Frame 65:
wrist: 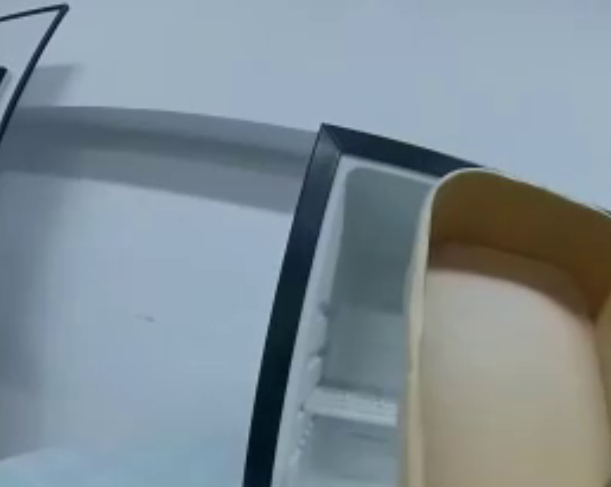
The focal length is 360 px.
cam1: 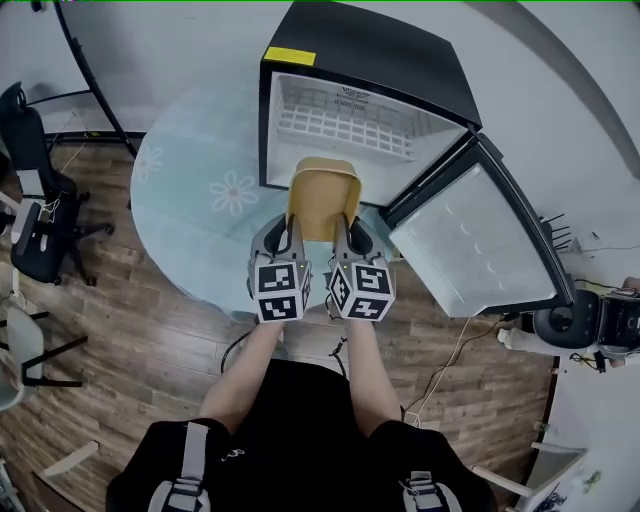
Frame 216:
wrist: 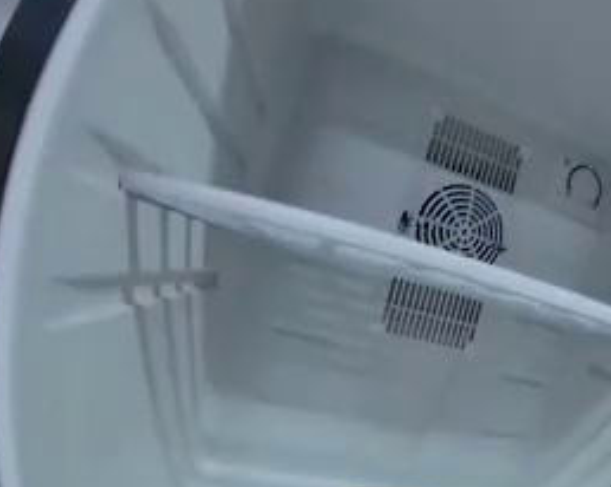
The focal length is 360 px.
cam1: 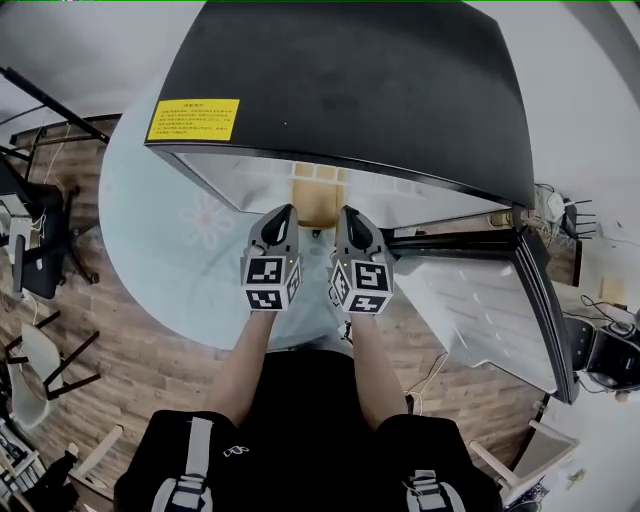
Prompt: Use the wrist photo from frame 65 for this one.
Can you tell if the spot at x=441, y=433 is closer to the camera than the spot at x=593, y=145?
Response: Yep.

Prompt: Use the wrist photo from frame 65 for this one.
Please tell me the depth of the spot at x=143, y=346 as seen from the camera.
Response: Approximately 0.902 m.

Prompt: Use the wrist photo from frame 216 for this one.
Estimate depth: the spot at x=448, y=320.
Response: Approximately 0.288 m.

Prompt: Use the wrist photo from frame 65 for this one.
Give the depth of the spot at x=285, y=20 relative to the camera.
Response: Approximately 0.919 m.

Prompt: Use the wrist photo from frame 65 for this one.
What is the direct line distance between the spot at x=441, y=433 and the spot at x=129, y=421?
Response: Approximately 0.970 m.

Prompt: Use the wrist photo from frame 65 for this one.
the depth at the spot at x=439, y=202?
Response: Approximately 0.148 m.

